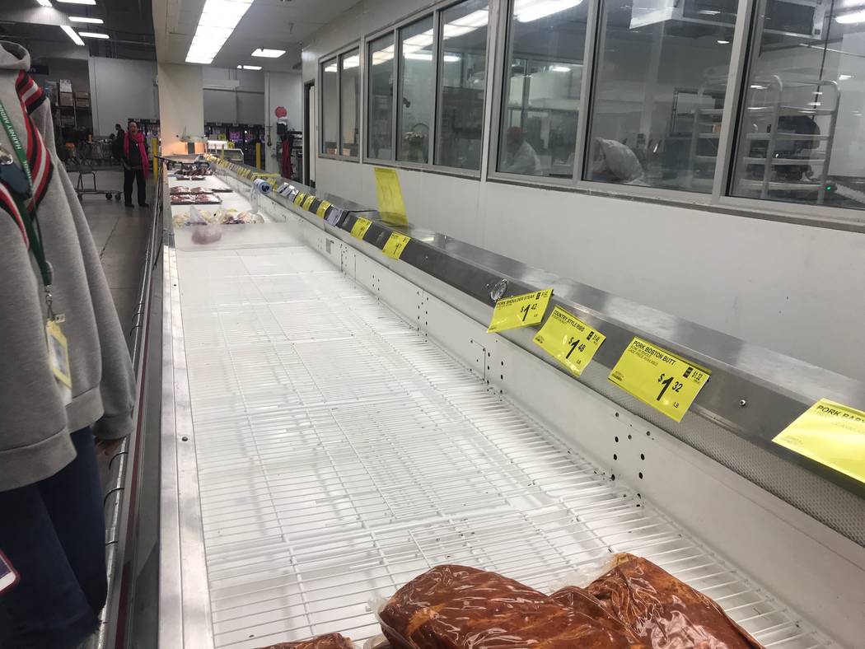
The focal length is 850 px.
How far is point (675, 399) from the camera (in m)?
1.467
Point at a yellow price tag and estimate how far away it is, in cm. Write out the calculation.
Pixel: (659, 377)
Edges: (619, 359), (696, 394)
Span in the image = sqrt((696 - 619)^2 + (394 - 359)^2) = 85 px
True span ≈ 15.0 cm
Distance from the camera = focal length * true span / span in the image = 850 * 15.0 / 85 = 150.0 cm
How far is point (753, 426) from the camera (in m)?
1.420
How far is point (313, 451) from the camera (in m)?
1.595
